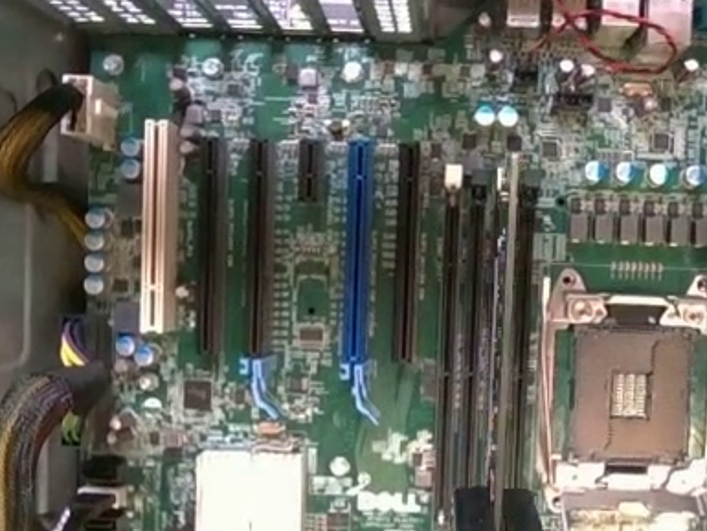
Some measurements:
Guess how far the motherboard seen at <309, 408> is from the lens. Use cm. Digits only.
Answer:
30.8
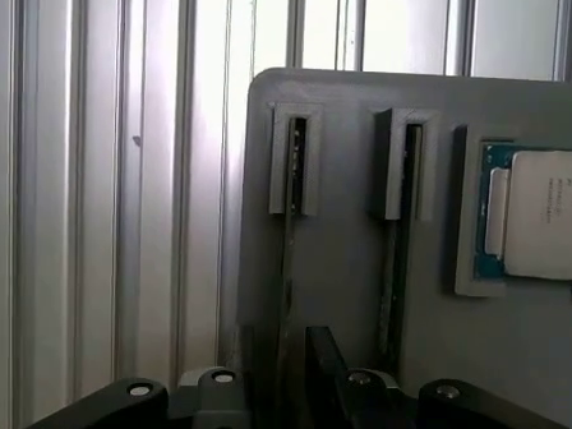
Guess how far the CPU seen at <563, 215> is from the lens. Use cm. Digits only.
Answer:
17.2
